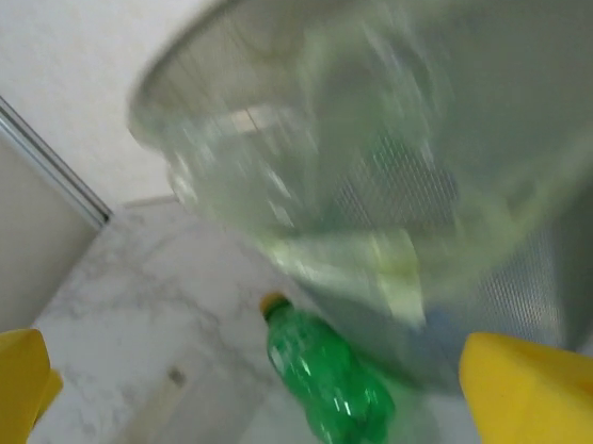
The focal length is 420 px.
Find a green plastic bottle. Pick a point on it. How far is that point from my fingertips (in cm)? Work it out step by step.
Where the fingertips would meet: at (254, 353), depth ≈ 9.3 cm
Green plastic bottle: at (348, 404), depth ≈ 28.7 cm
Forward = object depth - fingertip depth = 28.7 - 9.3 = 19.4 cm
Right of the fingertips ≈ 6.6 cm
Down from the fingertips ≈ 11.0 cm
Total distance = √(forward² + right² + down²) = √(19.4² + 6.6² + 11.0²) = 23.3 cm
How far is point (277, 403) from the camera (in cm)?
37.4
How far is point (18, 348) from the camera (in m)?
0.083
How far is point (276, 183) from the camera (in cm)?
16.4
